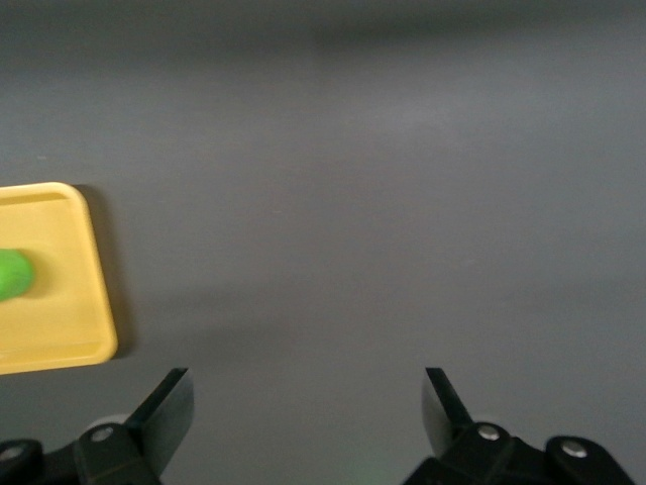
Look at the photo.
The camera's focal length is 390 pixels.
Give me the depth of point (130, 289). (Unit: centimeters) Tell me briefly. 57.8 cm from the camera.
Quick sanity check: point (404, 403) more than 30 cm out from the camera? (Y/N) Y
Tell me which of point (326, 85) and point (619, 393) is more distant from the lens. Answer in a sentence. Point (619, 393) is farther.
Depth estimate for point (344, 387), please. (Unit: centimeters) Answer in a sentence. I'd say 61.6 cm.
Tell me which of point (563, 46) and point (479, 367) is more distant from the lens. Answer in a sentence. It's point (479, 367).
